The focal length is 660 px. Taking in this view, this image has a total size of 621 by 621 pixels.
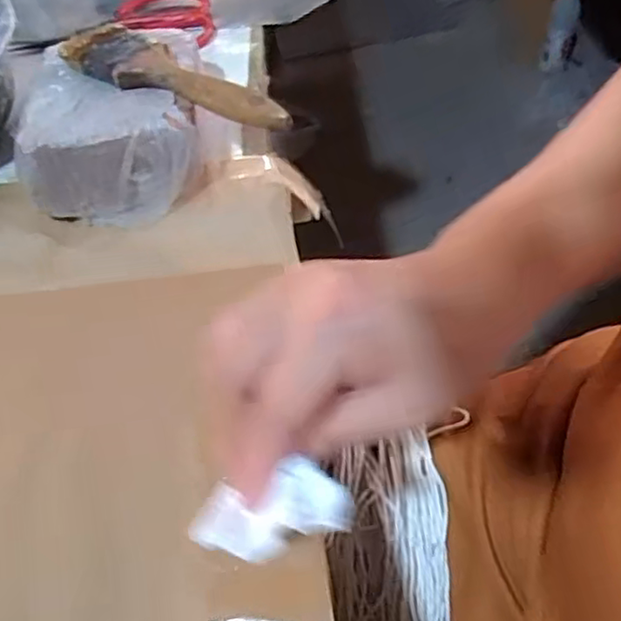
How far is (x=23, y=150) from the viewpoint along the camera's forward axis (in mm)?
402

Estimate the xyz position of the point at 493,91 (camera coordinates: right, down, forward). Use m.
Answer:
(0.442, -0.534, 1.670)

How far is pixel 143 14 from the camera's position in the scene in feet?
1.99

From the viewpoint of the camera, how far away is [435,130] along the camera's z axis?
1639mm

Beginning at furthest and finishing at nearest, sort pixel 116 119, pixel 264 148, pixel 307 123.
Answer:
1. pixel 307 123
2. pixel 264 148
3. pixel 116 119

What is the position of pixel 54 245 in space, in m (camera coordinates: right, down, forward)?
(-0.168, -0.042, 0.422)

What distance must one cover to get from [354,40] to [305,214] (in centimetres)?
153.1

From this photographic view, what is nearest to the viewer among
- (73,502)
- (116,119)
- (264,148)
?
(73,502)

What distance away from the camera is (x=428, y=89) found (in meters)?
1.68

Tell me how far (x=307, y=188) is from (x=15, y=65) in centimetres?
31.2

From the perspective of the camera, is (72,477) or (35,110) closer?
(72,477)

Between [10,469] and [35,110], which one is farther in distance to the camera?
[35,110]

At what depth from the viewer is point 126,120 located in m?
0.41

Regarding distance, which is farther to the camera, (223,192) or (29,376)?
(223,192)

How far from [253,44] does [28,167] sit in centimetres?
25.5

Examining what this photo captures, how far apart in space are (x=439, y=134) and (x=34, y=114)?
1338 millimetres

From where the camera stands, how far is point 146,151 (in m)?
0.41

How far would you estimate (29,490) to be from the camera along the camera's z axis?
0.32m

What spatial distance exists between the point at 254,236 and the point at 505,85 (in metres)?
1.44

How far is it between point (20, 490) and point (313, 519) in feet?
0.58

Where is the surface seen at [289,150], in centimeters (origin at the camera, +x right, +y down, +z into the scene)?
(-5.4, -37.7, 157.8)

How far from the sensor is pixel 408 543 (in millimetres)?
405

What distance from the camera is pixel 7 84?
48.8 centimetres
